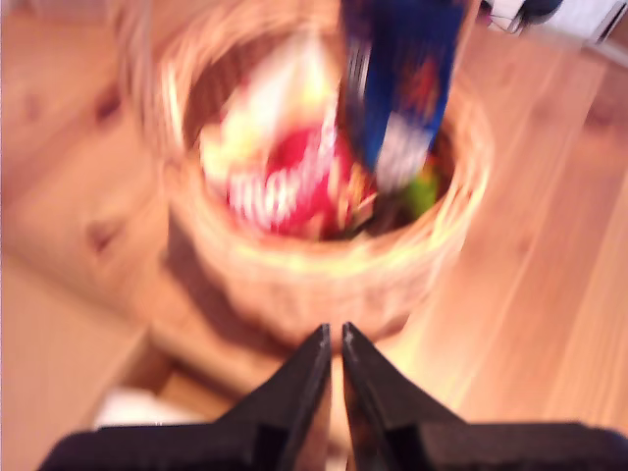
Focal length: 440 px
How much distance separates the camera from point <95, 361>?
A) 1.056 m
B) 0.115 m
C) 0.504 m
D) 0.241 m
D
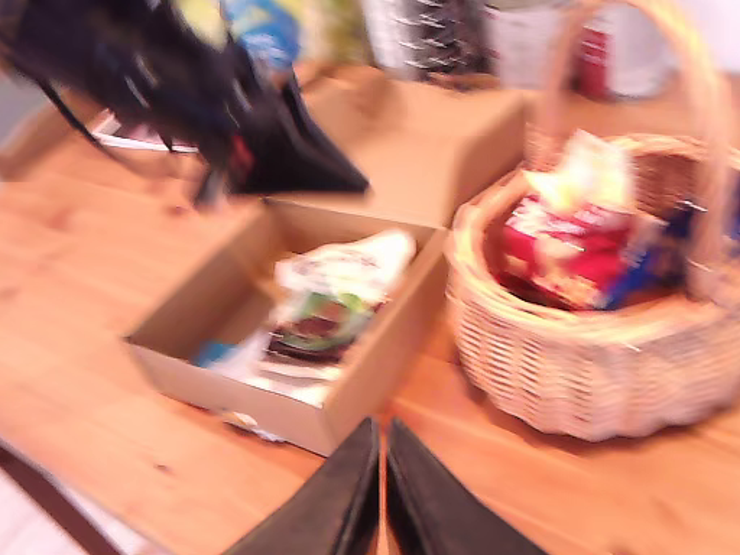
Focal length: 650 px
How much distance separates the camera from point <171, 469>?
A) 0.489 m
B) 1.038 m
A
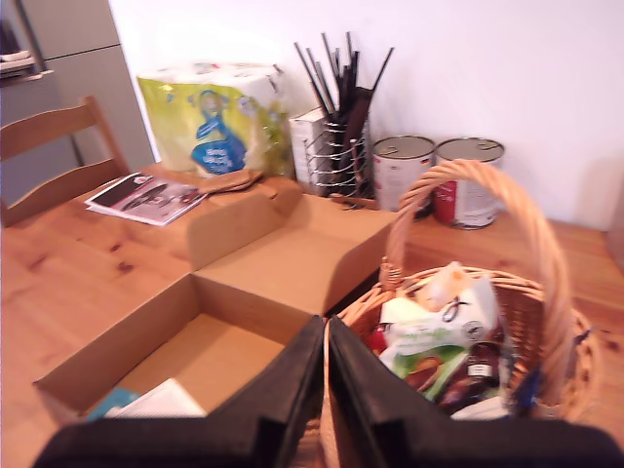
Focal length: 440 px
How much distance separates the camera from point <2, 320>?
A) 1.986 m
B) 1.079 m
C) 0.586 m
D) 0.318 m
C
